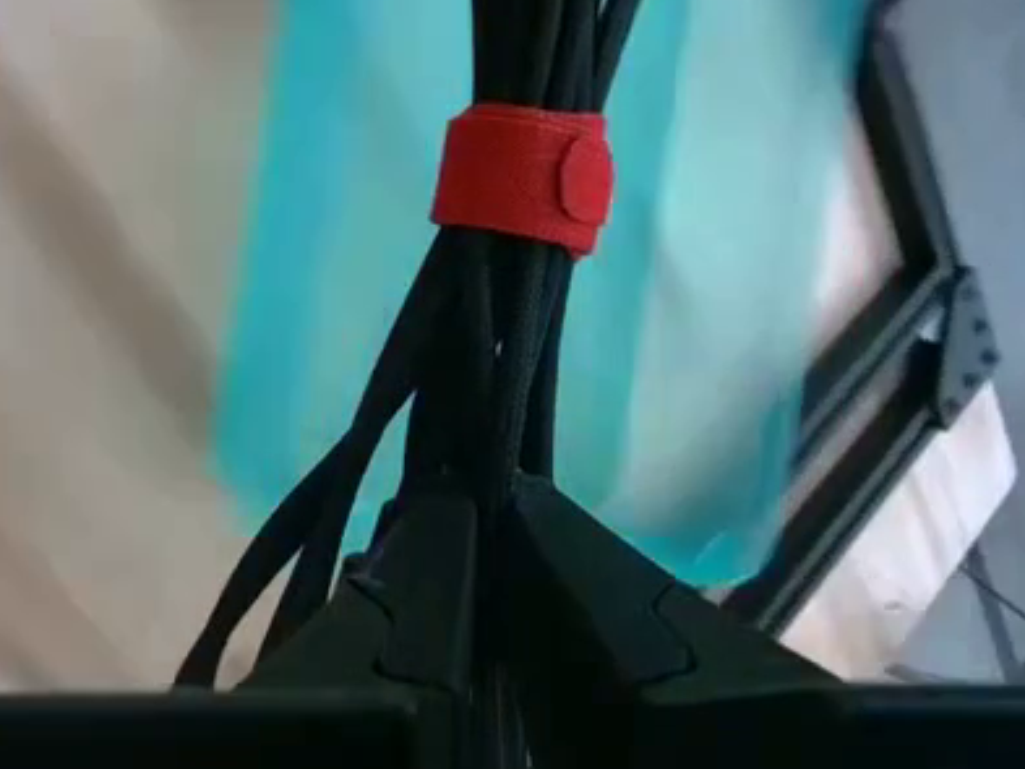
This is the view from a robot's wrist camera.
To fit around the red strap, the fingers should spread 0.8 inches.
Looking through the camera, the coil is about 4.0 inches away.
Measured from the camera, the red strap is 3.9 inches away.
